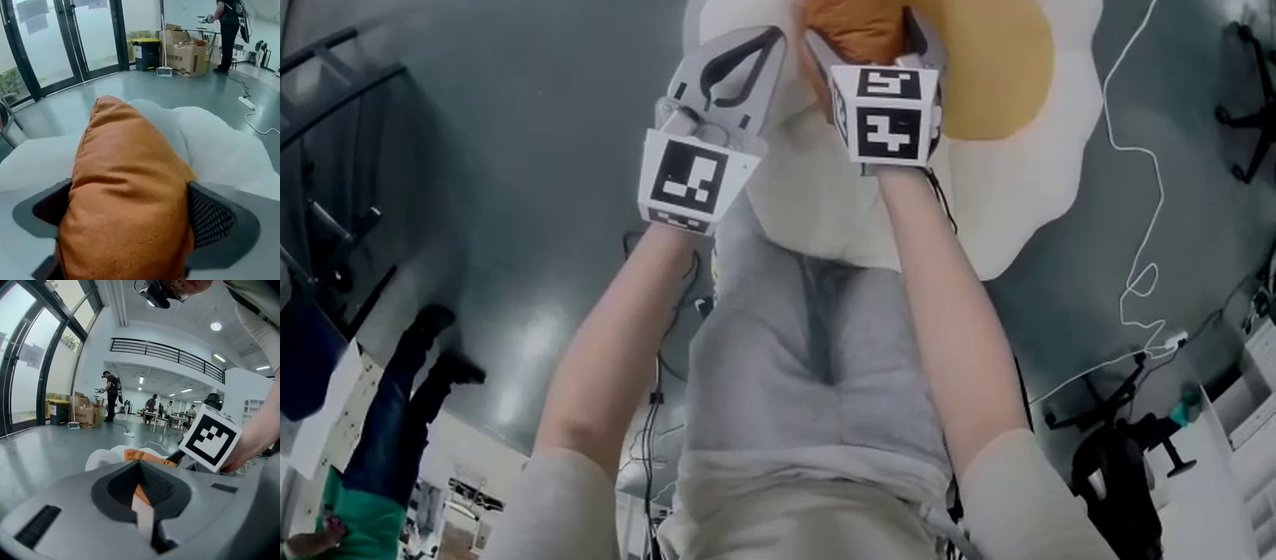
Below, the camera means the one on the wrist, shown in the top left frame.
1. So how far away from us is pixel 53,48 in this picture in inches?
Roughly 43.6 in.
2. What's the camera depth reading for pixel 51,45 in inches?
Roughly 41.7 in.
3. What is the distance between the camera and pixel 75,28 in inches?
Roughly 42.1 in.
4. Could you tell me how far apart pixel 51,45 and pixel 53,48 really are in inches?
Roughly 2.3 in.
5. For pixel 142,22 and pixel 76,113, which is farther from the camera?
Pixel 142,22.
6. What depth would a depth sensor at the camera report for pixel 49,53 in inches?
Roughly 43.8 in.
7. Let me know the depth of pixel 169,102. (Unit: inches)
Roughly 44.5 in.
